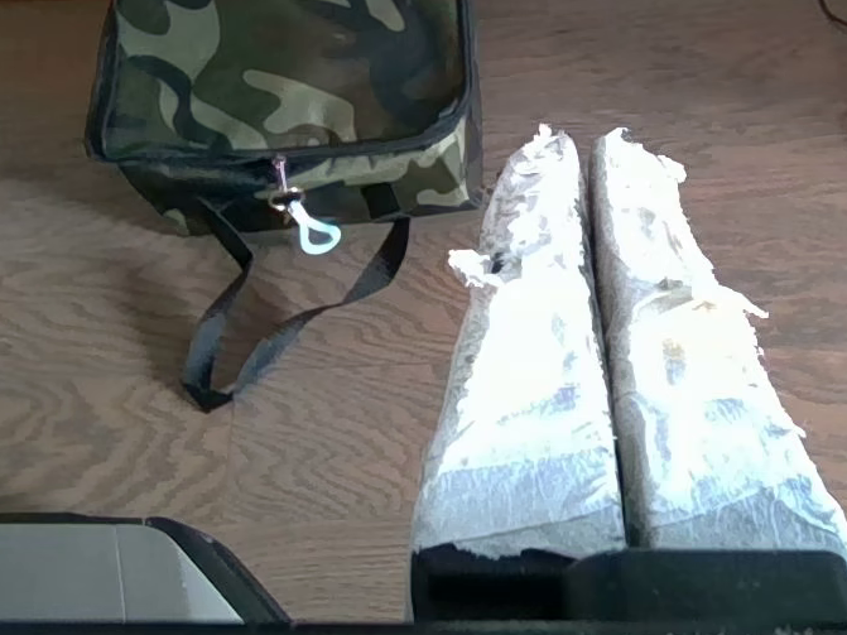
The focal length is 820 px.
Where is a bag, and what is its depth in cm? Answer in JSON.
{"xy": [283, 109], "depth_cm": 66.3}
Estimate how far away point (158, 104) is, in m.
0.673
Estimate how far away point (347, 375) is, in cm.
72.7
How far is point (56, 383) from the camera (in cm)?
74.1
